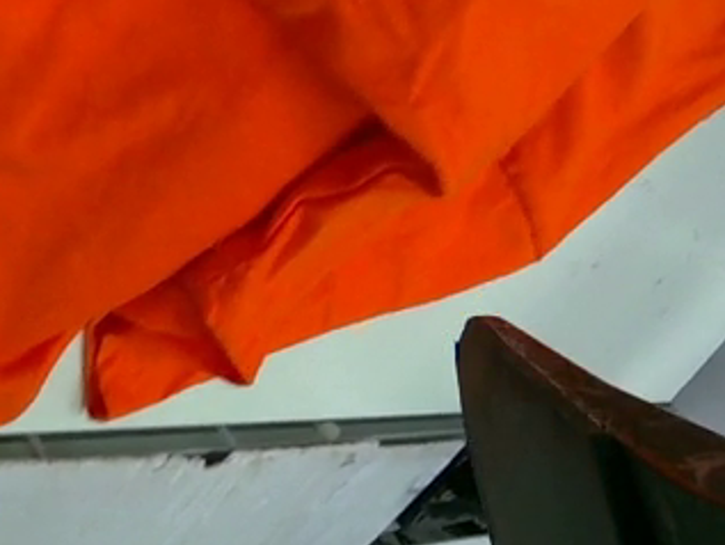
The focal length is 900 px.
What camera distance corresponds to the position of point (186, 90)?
212 millimetres

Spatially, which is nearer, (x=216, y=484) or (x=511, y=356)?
(x=511, y=356)

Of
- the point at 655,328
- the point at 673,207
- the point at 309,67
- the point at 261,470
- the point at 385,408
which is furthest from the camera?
the point at 655,328

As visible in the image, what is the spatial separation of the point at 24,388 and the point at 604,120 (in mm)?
235

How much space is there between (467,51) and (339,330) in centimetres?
17.7

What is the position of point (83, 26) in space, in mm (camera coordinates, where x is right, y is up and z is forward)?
(-63, 56, 195)

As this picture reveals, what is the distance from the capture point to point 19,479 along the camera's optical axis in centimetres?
29.6

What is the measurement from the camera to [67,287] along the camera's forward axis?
230 millimetres

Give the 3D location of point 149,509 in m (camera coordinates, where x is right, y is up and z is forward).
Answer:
(-0.087, -0.096, 0.362)

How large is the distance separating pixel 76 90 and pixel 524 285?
0.299 metres

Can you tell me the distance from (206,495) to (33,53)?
24.1 centimetres

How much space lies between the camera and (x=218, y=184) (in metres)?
0.228

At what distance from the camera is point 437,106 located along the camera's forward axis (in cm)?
21.6

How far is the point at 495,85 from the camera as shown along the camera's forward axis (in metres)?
0.229

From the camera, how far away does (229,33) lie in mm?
209

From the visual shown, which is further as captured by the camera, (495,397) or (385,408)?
(385,408)

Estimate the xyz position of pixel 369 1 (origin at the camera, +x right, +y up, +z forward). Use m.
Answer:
(0.001, 0.061, 0.203)

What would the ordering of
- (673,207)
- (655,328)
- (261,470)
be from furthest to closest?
(655,328) > (673,207) > (261,470)

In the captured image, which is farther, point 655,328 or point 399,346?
point 655,328

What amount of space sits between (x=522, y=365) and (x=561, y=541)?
2.3 centimetres

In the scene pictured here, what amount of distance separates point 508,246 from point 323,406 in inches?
4.26

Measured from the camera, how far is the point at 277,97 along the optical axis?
221mm

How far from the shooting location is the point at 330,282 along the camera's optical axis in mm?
326
